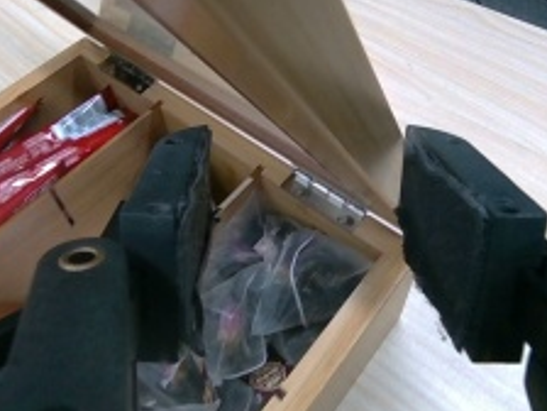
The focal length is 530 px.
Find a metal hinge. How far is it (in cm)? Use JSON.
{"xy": [323, 199], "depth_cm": 23.6}
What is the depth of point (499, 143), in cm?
34.1
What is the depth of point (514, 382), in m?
0.25
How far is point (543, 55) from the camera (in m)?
0.39
